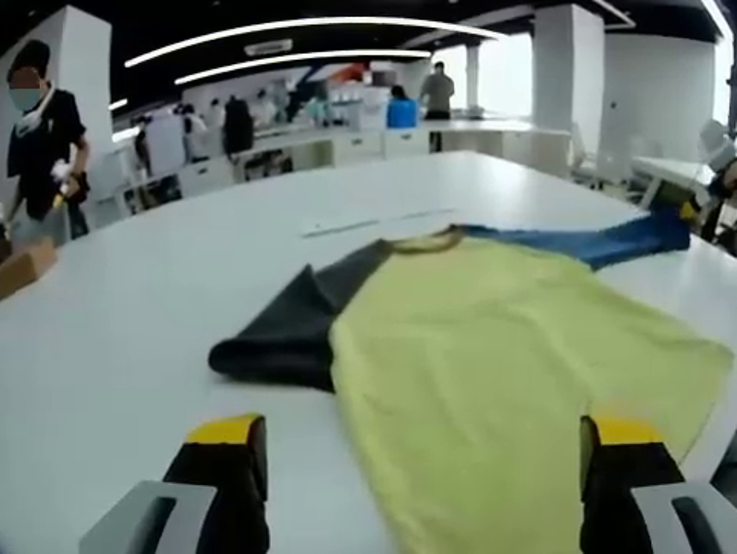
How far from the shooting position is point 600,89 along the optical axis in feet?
9.569

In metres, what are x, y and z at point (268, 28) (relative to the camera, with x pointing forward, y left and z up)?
(3.702, 1.704, 3.724)

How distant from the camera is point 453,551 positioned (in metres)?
0.125

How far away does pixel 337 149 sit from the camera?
7.617ft

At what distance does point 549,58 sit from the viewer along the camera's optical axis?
9.838 feet

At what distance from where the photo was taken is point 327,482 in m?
0.178

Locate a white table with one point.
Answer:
(101, 335)

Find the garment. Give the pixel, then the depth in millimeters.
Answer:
[499, 381], 227 millimeters

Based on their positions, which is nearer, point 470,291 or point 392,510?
point 392,510

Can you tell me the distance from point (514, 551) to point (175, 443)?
253mm

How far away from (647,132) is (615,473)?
4.677 m

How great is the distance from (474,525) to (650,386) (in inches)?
7.49

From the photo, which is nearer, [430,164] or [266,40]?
[430,164]

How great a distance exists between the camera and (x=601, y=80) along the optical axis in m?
2.856

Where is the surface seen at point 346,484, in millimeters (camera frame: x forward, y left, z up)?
(176, 19, -130)

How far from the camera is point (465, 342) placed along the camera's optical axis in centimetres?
27.0

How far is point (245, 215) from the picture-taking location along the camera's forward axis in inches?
26.75

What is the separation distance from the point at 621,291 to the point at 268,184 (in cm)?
91.3

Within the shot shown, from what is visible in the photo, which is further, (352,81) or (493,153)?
(352,81)
